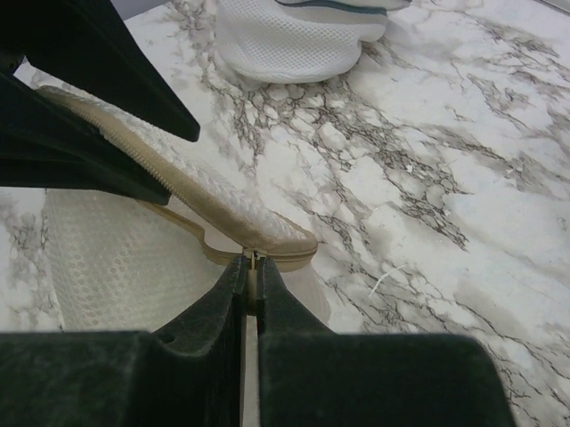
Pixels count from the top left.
Comparing point (440, 194) and point (549, 404), the more distant object is point (440, 194).
Point (540, 350) is at a depth of 10.5 in.
Measured from the camera, the farther of point (401, 162) and point (243, 325) is point (401, 162).
The estimated depth of point (128, 63) from the camera is 5.1 in.
Taking depth into account, point (128, 63) and point (243, 325) are 3.8 in apart.
A straight line from point (549, 404) to point (440, 194) would be 6.7 in long.
In this image, the depth of point (475, 257) is roughly 12.1 in.
